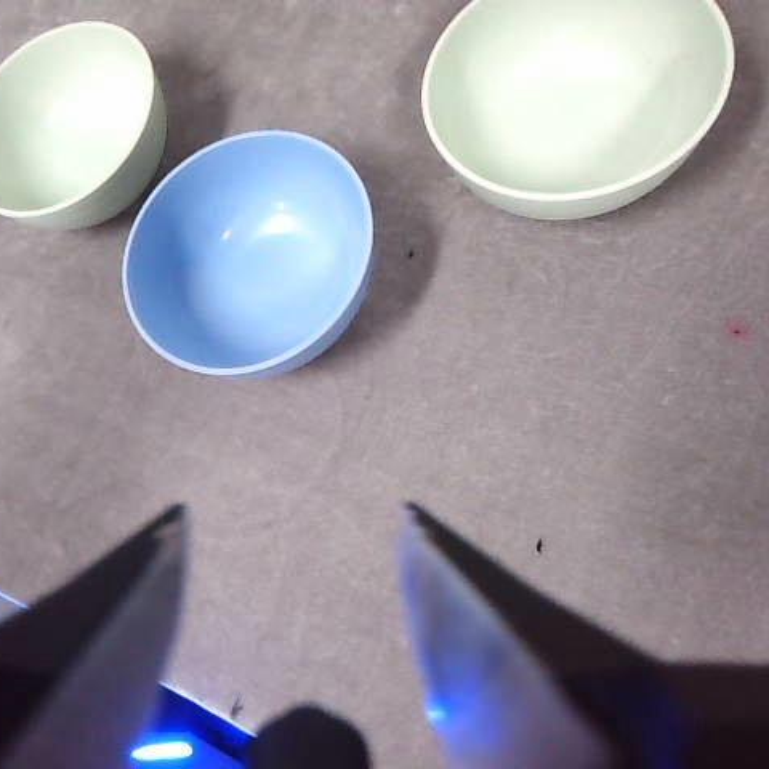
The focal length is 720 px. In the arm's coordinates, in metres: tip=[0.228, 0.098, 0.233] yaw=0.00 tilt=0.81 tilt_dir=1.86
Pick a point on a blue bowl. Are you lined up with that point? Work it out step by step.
Blue bowl: pixel (249, 257)
Where the gripper would land if it went straight down: (428, 621)
Error right in the image ≈ -0.091 m
Error up in the image ≈ 0.202 m
Image right, in the arm's axes = (cos(yaw), sin(yaw)) = (cos(0.00), sin(0.00)) = (1.000, 0.000)
Image up, in the arm's axes = (-sin(yaw), cos(yaw)) = (0.000, 1.000)
Move = error right · image right + error up · image up = -0.091 · (1.000, 0.000) + 0.202 · (0.000, 1.000) = (-0.091, 0.202) m
Goal = tip + move = (0.228, 0.098) + (-0.091, 0.202) = (0.137, 0.300) m
Distance to move = √((-0.091)² + 0.202²) = 0.222 m
Lined up (within 0.02 m)? 0.222 ≥ 0.02, so no
